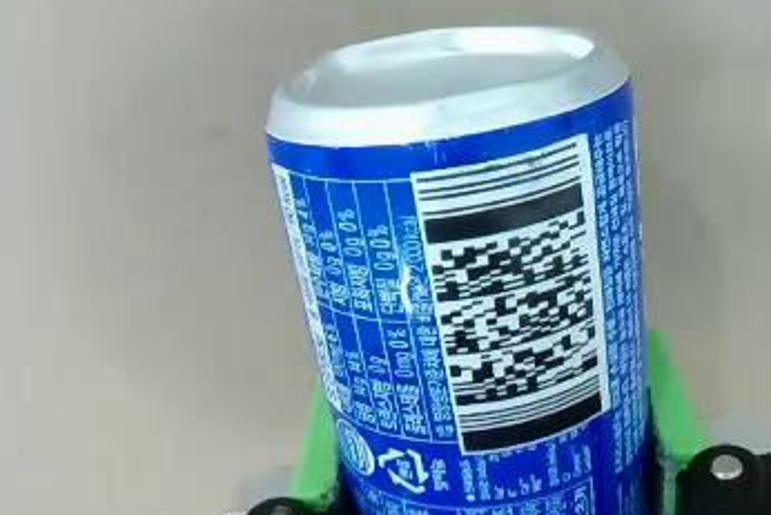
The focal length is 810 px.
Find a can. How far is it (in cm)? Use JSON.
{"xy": [457, 163], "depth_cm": 9.4}
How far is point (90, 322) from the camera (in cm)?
19.0
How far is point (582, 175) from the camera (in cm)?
9.9
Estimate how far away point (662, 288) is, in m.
0.186
